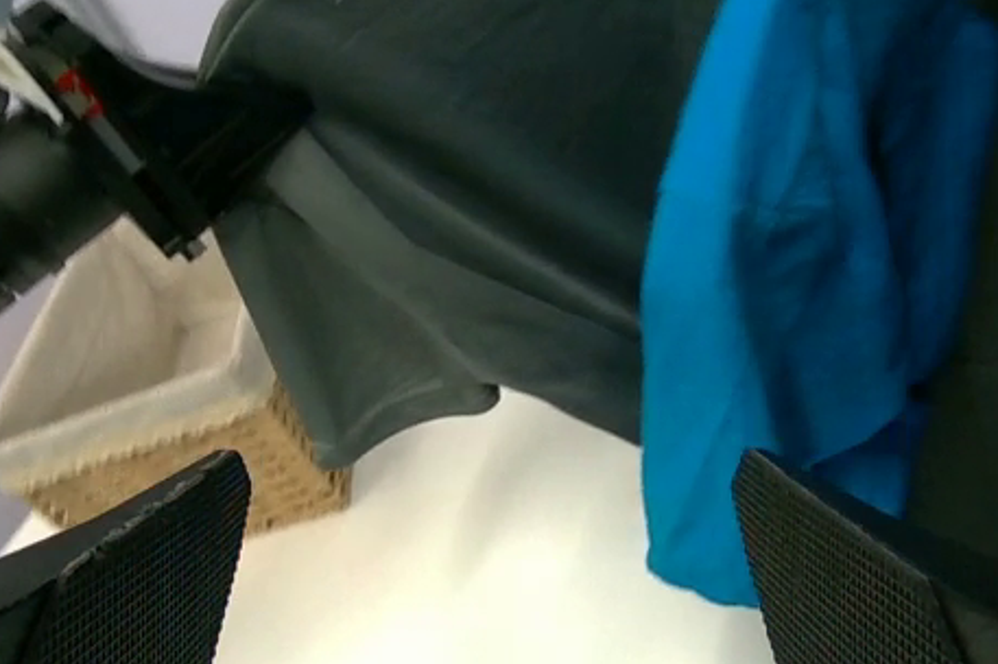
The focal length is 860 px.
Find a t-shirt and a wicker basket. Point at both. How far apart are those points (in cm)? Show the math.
T-shirt: pixel (435, 250), depth ≈ 38.7 cm
Wicker basket: pixel (125, 350), depth ≈ 87.3 cm
Offset in the image plane ≈ 35.4 cm
Depth offset = 87.3 − 38.7 = 48.6 cm
Total distance = √(offset in the image plane² + depth offset²) = √(35.4² + 48.6²) = 60.1 cm
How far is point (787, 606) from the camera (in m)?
0.12
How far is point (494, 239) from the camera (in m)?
0.38
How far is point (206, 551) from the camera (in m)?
0.13
